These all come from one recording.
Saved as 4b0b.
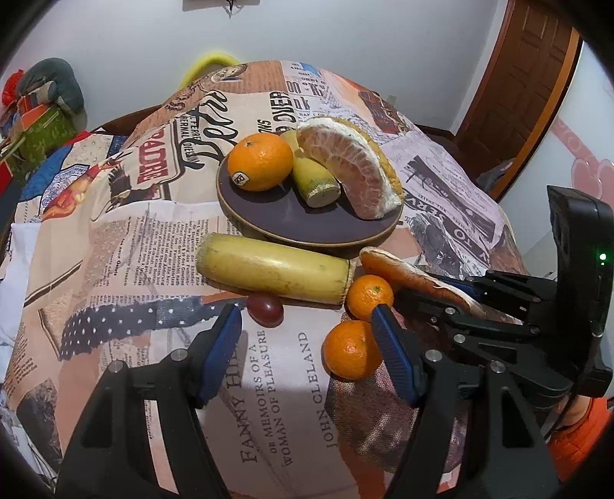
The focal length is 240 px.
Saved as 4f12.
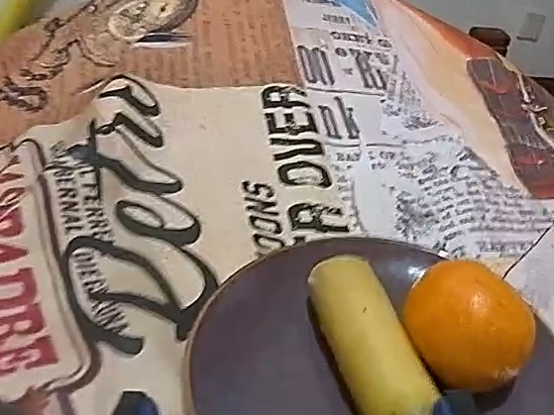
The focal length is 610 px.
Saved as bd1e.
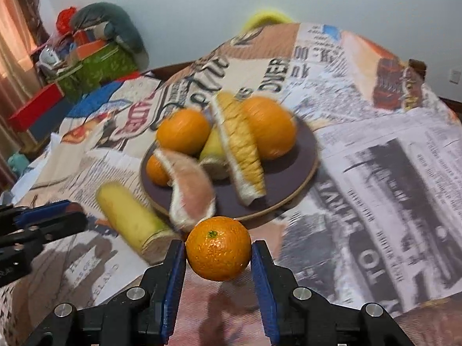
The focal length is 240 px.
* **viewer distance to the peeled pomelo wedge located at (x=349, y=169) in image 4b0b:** 20.0 cm
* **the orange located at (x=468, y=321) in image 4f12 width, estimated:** 5.5 cm
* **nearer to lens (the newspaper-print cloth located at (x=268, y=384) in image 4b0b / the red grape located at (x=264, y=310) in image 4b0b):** The newspaper-print cloth
